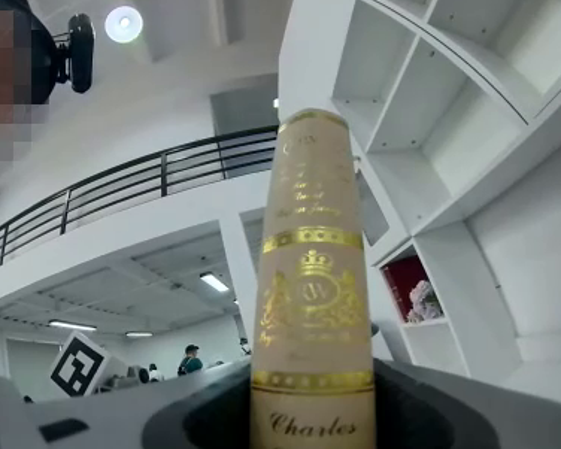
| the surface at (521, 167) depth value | 32 centimeters |
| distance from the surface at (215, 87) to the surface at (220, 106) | 33 centimeters |
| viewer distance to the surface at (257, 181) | 240 centimeters |
